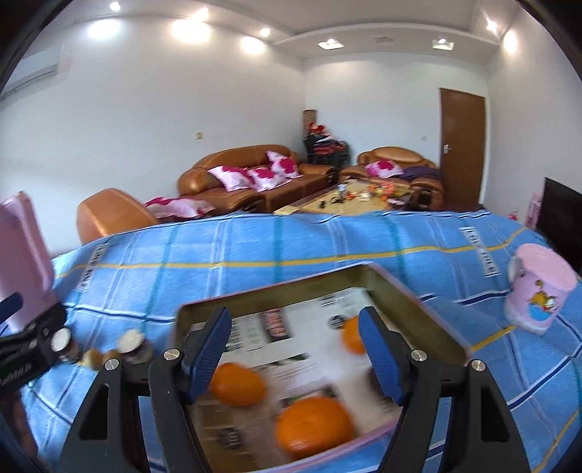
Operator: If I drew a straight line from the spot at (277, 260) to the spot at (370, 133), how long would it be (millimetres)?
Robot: roughly 4089 millimetres
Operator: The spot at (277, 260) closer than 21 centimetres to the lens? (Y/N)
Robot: N.
